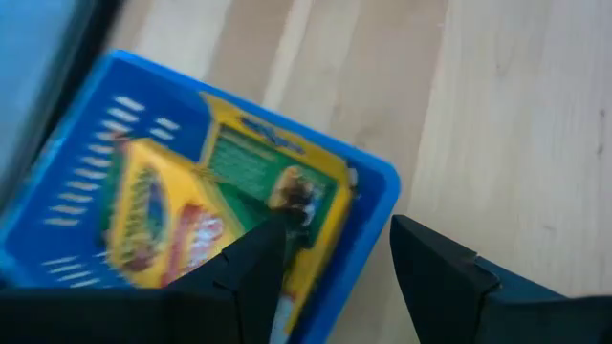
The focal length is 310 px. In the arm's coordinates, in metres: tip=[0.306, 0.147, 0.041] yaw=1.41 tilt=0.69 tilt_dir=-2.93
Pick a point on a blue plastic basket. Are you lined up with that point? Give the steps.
Blue plastic basket: at (377, 182)
Spot straight below the gripper: (341, 231)
Offset right in the image ≈ 0.015 m
Offset up in the image ≈ 0.015 m
Image right, in the arm's axes = (cos(yaw), sin(yaw)) = (cos(1.41), sin(1.41)) = (0.160, 0.987)
Image up, in the arm's axes = (-sin(yaw), cos(yaw)) = (-0.987, 0.160)
Move = offset right × image right + offset up × image up = 0.015 × (0.160, 0.987) + 0.015 × (-0.987, 0.160) = (-0.012, 0.017) m
New position = tip + move = (0.306, 0.147) + (-0.012, 0.017) = (0.294, 0.164) m
Distance to move = √((-0.012)² + 0.017²) = 0.021 m
Lined up (within 0.02 m)? 0.021 ≥ 0.02, so no
